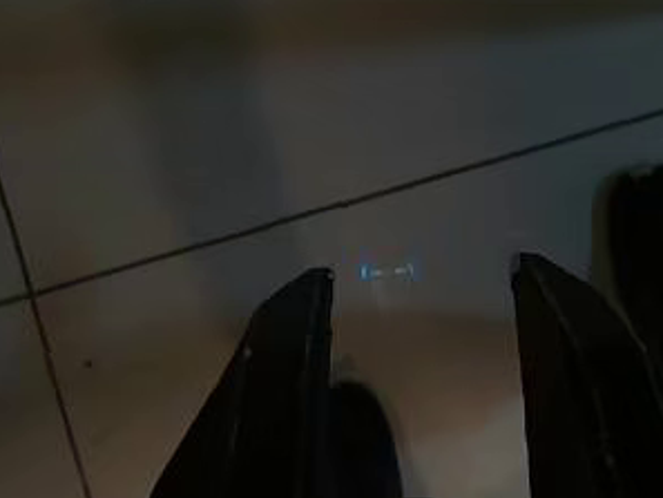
### From the camera's point of view, how much farther is pixel (420, 215) than pixel (311, 458)? Roughly is fine. Tell me briefly.
In this image, pixel (420, 215) is behind pixel (311, 458) by roughly 56 cm.

### From the camera's point of view, how much farther is pixel (293, 235) than pixel (534, 266)? Roughly is fine. Tell me briefly.
In this image, pixel (293, 235) is behind pixel (534, 266) by roughly 53 cm.

### From the camera's point of view, how much farther is pixel (175, 222) than pixel (277, 387)? Roughly is fine. Tell me briefly.
In this image, pixel (175, 222) is behind pixel (277, 387) by roughly 55 cm.

### Guess how far pixel (342, 184) is from the lens. Roughly is fine. Tell me briefly.
Pixel (342, 184) has a depth from the camera of 64 cm.

### Checking: how far is pixel (420, 215) from pixel (311, 458)? Roughly is fine. Tell me briefly.
Measured point to point, pixel (420, 215) and pixel (311, 458) are 56 cm apart.

### Q: distance between pixel (293, 235) and pixel (534, 266)? Roughly is fine. Tell me briefly.
The segment joining pixel (293, 235) and pixel (534, 266) has a length of 54 cm.

### how far pixel (175, 222) from pixel (342, 184)
Roughly is fine. Tell me briefly.
The straight-line distance between pixel (175, 222) and pixel (342, 184) is 12 cm.

